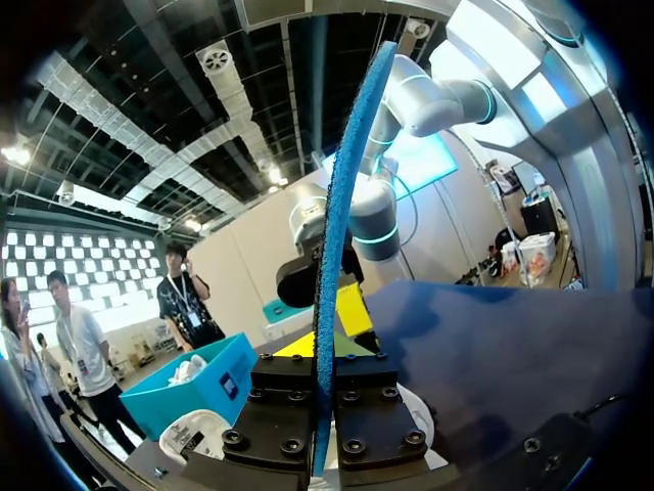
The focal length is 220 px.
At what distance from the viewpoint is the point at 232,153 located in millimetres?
4885

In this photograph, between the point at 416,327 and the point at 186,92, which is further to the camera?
the point at 186,92

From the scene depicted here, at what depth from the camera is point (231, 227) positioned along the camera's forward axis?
7.601 ft

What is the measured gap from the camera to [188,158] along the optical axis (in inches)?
154.11

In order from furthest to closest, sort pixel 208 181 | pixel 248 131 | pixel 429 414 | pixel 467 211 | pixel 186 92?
pixel 208 181 > pixel 248 131 > pixel 186 92 > pixel 467 211 > pixel 429 414

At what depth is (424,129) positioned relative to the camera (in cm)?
33.3

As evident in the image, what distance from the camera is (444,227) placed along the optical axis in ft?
7.26

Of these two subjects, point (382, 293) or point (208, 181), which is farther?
point (208, 181)

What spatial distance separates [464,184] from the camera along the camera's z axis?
2216 millimetres

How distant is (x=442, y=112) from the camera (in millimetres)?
297

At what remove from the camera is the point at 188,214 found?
6.17 m

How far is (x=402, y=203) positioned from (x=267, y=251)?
154.4cm

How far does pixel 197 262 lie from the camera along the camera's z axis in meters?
2.38

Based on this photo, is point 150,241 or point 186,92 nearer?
point 186,92

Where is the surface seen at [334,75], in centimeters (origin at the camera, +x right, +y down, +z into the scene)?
(19.7, -364.6, 340.5)

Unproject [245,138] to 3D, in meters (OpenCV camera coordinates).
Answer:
(-1.827, -2.577, 4.263)

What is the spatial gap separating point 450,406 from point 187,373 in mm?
609

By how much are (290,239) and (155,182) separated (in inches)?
177.02

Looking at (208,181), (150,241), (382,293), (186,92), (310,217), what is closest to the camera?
(310,217)

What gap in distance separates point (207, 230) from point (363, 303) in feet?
25.82

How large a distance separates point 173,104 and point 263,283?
3.79 metres

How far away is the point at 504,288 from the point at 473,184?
100.98 inches

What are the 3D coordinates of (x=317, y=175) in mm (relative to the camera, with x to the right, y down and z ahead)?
(-81, -770, 2123)
